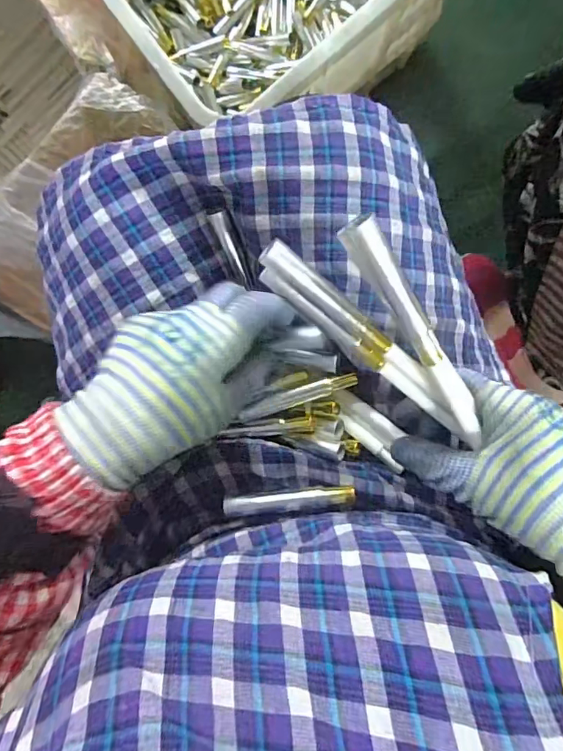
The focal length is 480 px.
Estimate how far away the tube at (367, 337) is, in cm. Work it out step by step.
Opposite edges: (260, 260), (477, 419)
Physical span ≈ 15.3 cm
Span in the image = √((477 - 260)² + (419 - 260)²) = 269 px
Depth = focal length × physical span / span in the image = 480 × 15.3 / 269 = 27.3 cm
